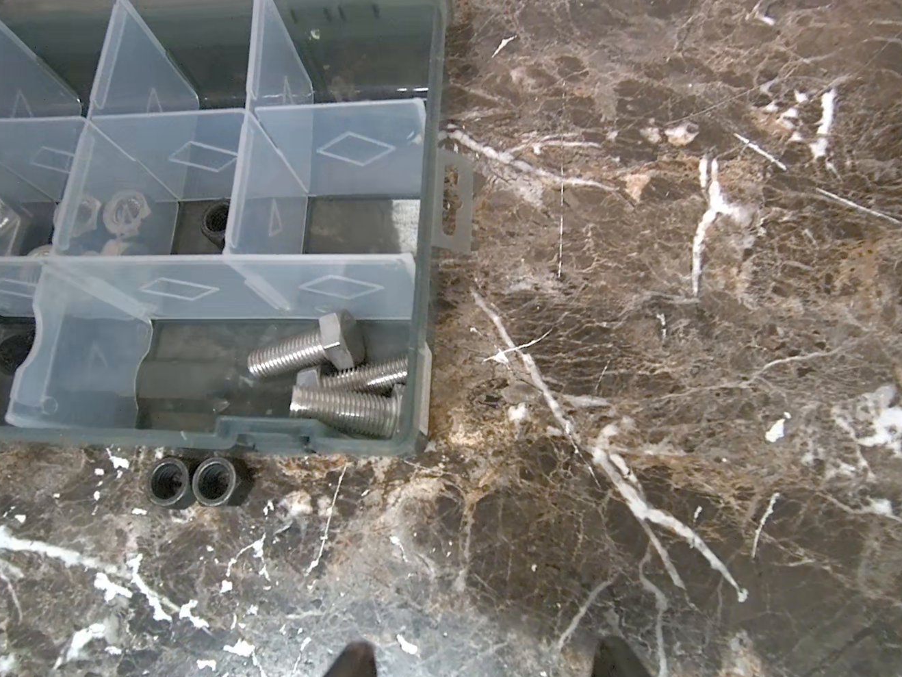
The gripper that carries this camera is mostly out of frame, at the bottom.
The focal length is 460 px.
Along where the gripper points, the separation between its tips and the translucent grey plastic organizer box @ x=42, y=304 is 4.5in.
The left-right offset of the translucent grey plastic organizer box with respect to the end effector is 6.6in to the left.
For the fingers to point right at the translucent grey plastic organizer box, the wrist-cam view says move up.
